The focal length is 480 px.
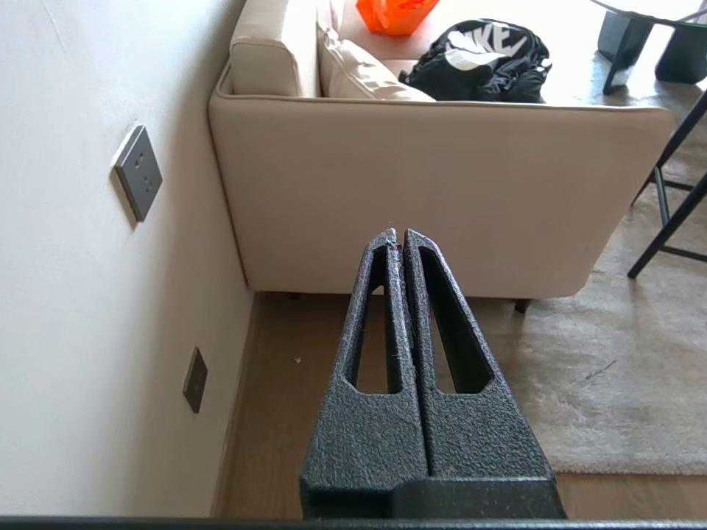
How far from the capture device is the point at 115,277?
52.6 cm

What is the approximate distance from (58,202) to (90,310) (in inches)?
4.47

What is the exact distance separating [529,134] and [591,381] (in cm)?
70.7

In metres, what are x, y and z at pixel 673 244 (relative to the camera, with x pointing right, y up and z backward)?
(1.047, 0.068, -1.555)

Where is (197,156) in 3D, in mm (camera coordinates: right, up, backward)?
(-258, 179, -799)

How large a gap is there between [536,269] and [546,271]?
0.090 ft

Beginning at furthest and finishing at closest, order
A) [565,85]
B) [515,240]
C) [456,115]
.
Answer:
1. [565,85]
2. [515,240]
3. [456,115]

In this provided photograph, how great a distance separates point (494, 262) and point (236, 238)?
23.28 inches

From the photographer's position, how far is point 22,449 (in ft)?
1.24

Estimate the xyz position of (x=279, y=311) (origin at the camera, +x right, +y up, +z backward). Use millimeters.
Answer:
(-208, -131, -1349)

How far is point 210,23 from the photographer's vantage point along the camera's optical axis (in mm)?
838

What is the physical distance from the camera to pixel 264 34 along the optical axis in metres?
0.80

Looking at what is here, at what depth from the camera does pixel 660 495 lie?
1042 mm

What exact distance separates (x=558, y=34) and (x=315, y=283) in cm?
235.5

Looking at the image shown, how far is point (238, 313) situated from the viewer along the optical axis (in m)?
1.12

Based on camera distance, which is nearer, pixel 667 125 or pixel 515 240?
pixel 667 125

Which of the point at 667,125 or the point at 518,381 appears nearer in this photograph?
the point at 667,125

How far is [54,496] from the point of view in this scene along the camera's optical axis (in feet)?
1.39

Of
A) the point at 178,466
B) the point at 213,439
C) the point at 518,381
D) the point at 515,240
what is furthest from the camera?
the point at 518,381

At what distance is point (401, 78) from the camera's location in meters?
1.26

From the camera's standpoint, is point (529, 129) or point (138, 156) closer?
point (138, 156)

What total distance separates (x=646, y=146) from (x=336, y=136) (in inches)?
22.34

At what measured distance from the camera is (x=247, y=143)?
2.870 feet
